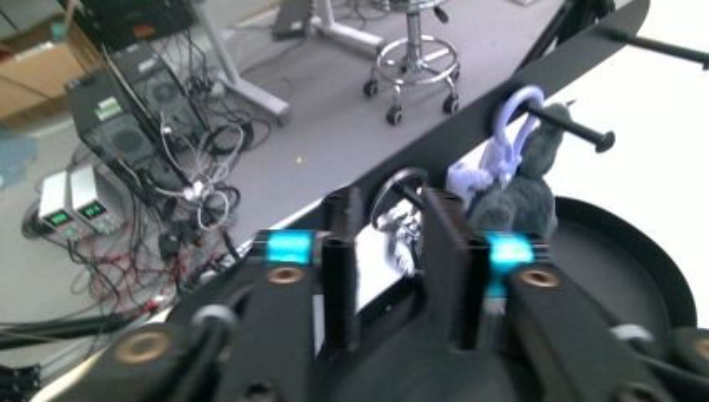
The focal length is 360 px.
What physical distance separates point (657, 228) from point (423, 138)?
11.36 inches

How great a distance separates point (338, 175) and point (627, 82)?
3.200ft

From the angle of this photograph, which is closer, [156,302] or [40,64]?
[156,302]

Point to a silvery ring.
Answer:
(402, 226)

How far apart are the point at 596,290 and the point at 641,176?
0.136m

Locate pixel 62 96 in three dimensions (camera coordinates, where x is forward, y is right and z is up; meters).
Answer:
(1.840, -1.494, 0.535)

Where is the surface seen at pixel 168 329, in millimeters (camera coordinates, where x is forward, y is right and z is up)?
(57, -30, -20)

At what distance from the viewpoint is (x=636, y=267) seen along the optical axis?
11.08 inches

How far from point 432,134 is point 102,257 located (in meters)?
1.438

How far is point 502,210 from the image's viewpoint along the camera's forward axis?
0.173 meters

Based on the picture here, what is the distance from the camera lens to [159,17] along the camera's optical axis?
7.347 ft

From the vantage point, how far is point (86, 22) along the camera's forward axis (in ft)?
6.846

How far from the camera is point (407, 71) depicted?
148.7 centimetres

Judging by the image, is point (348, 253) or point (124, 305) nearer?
point (348, 253)

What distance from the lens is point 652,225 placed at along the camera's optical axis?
30.5cm

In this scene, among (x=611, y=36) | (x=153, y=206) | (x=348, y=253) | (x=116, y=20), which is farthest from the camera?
(x=116, y=20)

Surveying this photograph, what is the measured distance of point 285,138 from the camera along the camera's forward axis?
148.3 cm

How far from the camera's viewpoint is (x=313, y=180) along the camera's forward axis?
1.319 m
